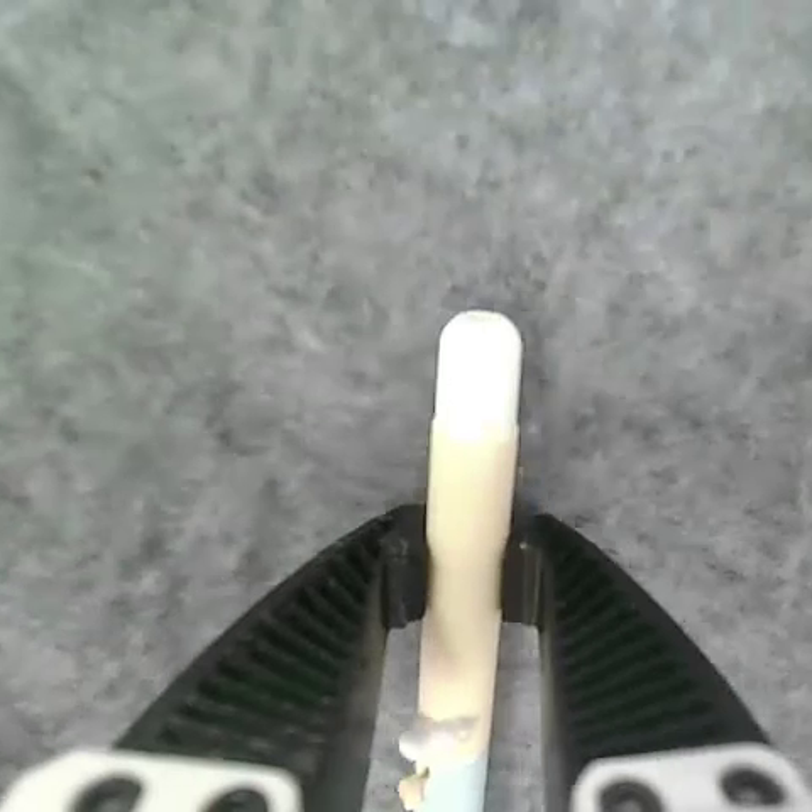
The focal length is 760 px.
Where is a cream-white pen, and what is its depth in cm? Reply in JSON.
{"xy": [472, 459], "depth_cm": 11.6}
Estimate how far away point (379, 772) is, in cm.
15.0
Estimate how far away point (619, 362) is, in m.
0.115
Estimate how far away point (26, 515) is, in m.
0.121
